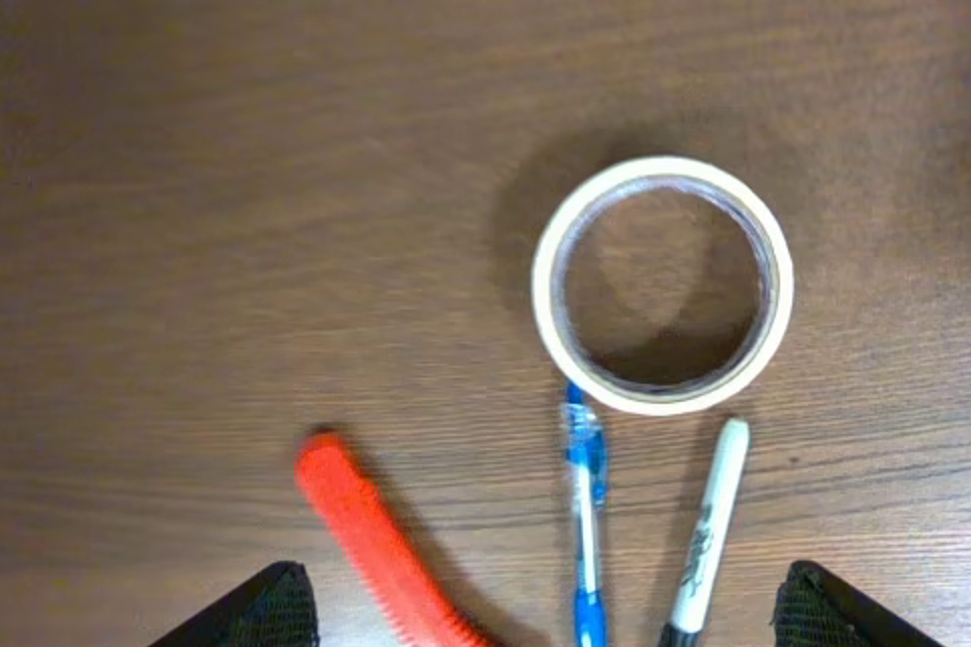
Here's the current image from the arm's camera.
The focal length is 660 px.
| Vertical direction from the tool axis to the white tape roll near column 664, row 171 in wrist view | up |
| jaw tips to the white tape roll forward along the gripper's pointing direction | 6.7 in |
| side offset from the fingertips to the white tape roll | right 1.6 in |
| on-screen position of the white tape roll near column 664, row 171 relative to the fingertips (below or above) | above |
